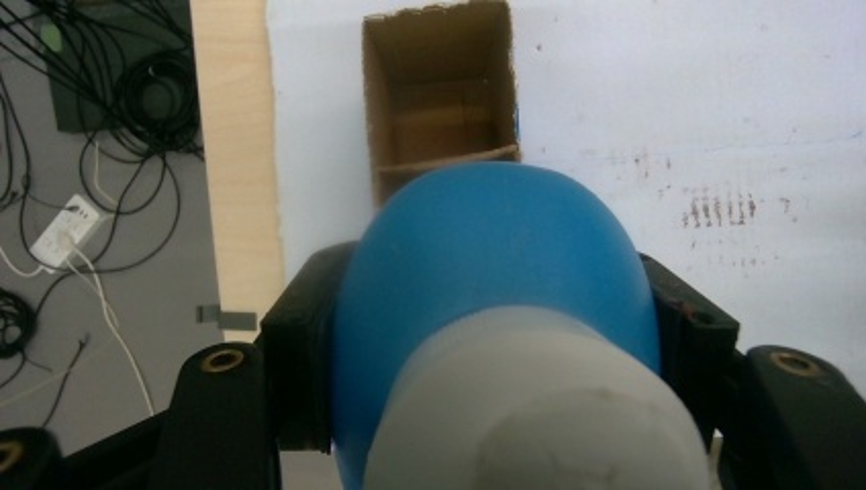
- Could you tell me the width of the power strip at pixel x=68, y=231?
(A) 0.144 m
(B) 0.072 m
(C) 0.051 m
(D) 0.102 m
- D
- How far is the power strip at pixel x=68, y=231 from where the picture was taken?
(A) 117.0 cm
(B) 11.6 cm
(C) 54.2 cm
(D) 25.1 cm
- A
